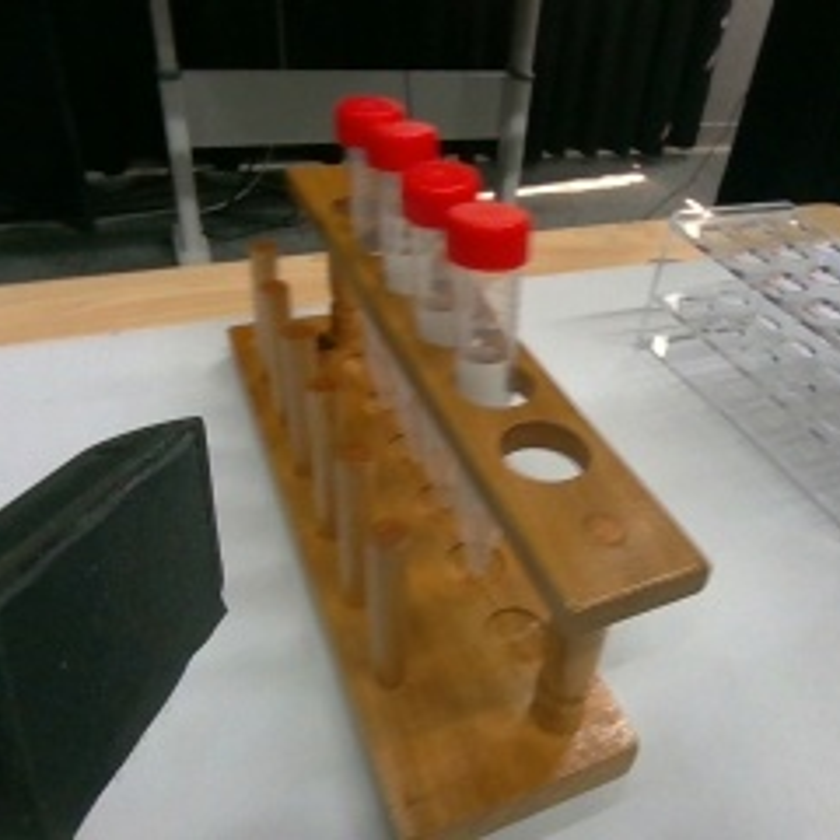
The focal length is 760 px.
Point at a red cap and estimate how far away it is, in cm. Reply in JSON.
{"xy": [484, 222], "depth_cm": 17.5}
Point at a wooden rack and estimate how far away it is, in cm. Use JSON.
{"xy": [495, 733], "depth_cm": 20.2}
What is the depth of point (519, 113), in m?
1.748
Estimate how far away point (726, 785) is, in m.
0.214
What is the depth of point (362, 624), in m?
0.223
